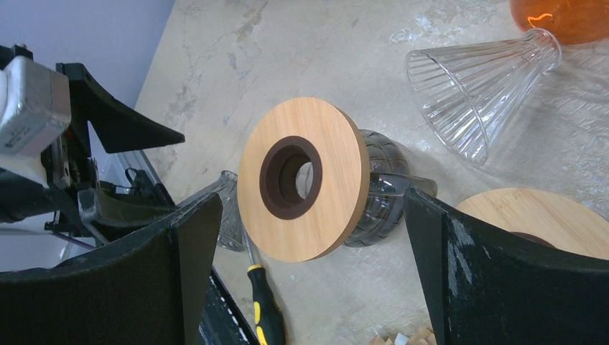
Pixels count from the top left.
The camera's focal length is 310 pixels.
Is the orange carafe positioned to the left or right of the gripper in this frame?
I'm going with right.
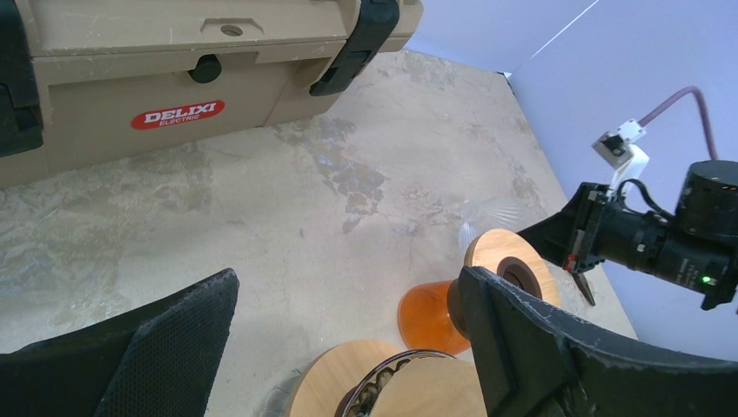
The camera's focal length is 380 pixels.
Is the round wooden collar seen at (x=500, y=252) positioned to the left or right of the gripper in this frame?
I'm going with right.
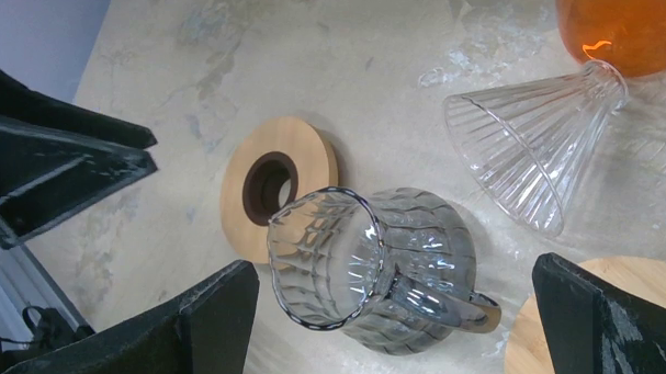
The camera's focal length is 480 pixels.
Is the grey mug handle positioned to the left or right of the gripper in this frame?
I'm going with right.
